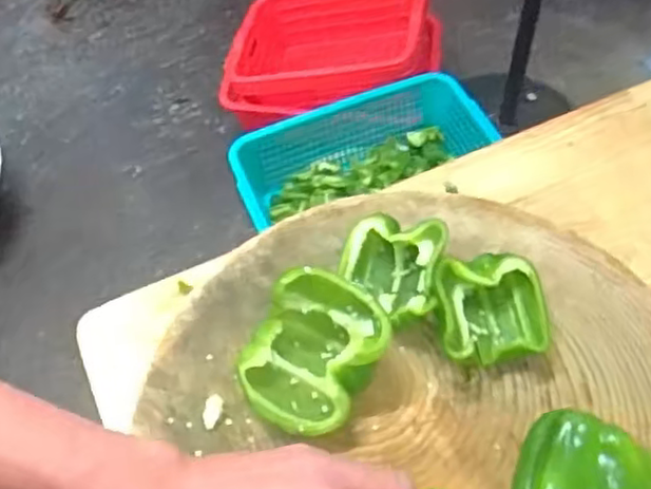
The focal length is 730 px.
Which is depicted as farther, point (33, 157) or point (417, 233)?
point (33, 157)

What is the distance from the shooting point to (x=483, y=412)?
518mm

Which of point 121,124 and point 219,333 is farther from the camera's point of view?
point 121,124

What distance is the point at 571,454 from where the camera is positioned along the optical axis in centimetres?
42.8

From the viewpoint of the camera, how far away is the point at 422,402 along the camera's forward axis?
523mm

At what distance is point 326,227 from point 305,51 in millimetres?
1382

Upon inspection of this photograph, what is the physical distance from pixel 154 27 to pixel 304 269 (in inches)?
74.78

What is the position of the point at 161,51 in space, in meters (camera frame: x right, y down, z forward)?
(-0.475, -0.561, 2.160)

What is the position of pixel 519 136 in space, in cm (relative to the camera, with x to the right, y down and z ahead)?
(22.8, -12.6, 85.4)

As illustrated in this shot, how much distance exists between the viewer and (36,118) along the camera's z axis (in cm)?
209.5

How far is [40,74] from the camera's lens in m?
2.212

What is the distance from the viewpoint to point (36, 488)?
1.172ft

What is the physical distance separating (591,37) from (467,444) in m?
1.741

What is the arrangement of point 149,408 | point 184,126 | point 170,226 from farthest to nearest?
point 184,126 → point 170,226 → point 149,408

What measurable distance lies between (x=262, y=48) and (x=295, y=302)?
147.6 centimetres

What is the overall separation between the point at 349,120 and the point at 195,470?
0.883 meters

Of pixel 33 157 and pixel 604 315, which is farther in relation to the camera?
pixel 33 157

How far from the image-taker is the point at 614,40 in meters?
1.914

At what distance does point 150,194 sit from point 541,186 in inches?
48.92

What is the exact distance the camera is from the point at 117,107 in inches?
80.32

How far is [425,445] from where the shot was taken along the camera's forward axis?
1.664 feet

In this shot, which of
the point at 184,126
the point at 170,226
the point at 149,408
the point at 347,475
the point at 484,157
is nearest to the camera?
the point at 347,475

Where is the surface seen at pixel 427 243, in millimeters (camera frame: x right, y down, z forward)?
(77, -1, 546)
